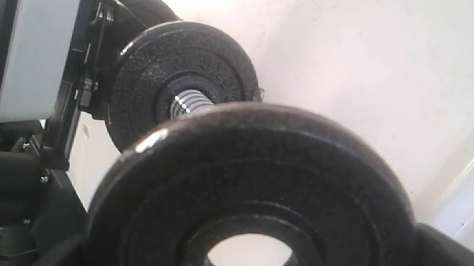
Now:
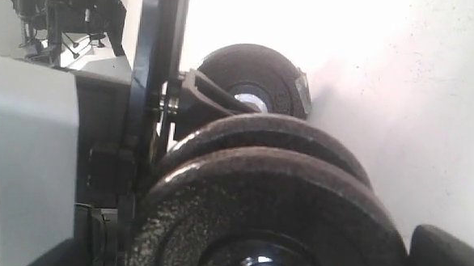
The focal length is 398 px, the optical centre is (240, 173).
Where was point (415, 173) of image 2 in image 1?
hidden
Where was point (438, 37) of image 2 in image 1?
[279, 31]
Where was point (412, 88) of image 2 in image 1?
[260, 64]
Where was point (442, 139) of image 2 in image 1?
[275, 100]
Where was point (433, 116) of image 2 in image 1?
[271, 84]
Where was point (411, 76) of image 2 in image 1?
[260, 55]
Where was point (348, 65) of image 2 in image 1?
hidden
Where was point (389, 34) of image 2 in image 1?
[249, 22]
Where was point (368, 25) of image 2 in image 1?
[235, 12]
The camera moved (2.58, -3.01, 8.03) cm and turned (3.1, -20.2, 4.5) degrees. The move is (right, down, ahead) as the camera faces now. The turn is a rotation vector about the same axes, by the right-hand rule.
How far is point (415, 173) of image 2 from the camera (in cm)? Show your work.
In image 1: hidden, so can't triangulate
Estimated depth ≈ 23.0 cm
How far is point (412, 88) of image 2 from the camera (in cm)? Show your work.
In image 1: (260, 64)
Lens distortion: small
Corrected for the turn = (260, 64) rotated by (-3.1, 20.2, -4.5) degrees = (399, 72)
Disparity in y = 72 - 88 = -16 px
Pixels from centre = 72 - 173 = -101 px
Depth = (focal length × move down - pixels from centre × move ahead) / disparity = (398 × (-3.01) - (-101) × 8.03) / (-16) = (-1197.98 - (-811.03)) / (-16) = -386.95 / (-16) = 24.2 cm
